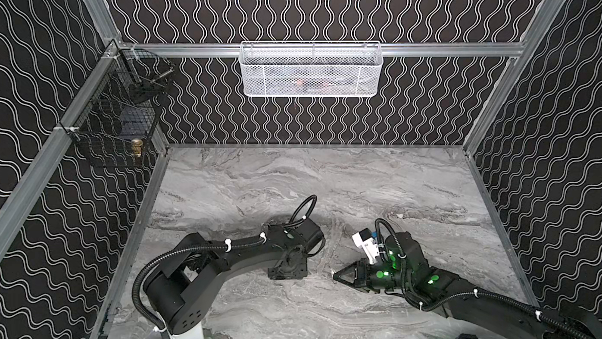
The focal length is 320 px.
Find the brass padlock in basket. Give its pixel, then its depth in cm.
(136, 143), 82.2 cm
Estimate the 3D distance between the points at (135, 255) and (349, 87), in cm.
80.1
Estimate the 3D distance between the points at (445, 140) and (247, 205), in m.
0.79
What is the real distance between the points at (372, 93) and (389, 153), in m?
0.33
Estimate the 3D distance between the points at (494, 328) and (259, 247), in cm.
41.5
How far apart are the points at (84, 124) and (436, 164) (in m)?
1.09
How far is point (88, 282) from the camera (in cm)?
83.3
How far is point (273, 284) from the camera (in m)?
0.90
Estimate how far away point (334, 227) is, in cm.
100.7
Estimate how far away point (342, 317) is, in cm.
84.1
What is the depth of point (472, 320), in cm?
56.1
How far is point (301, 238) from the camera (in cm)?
73.2
